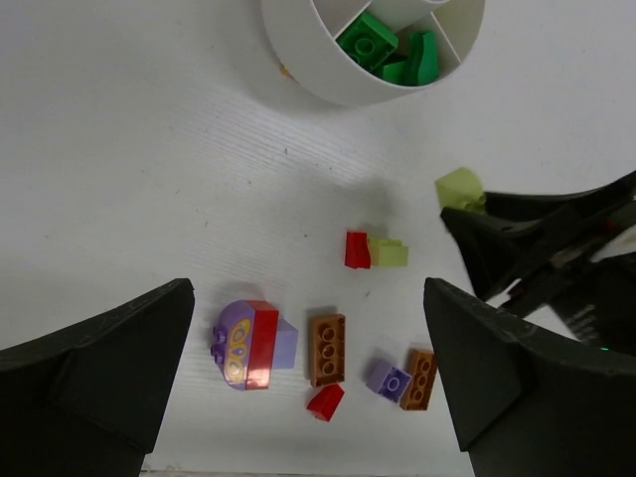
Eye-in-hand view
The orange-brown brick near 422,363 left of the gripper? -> nope
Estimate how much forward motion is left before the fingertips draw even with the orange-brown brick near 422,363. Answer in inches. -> Looks like 3.0 inches.
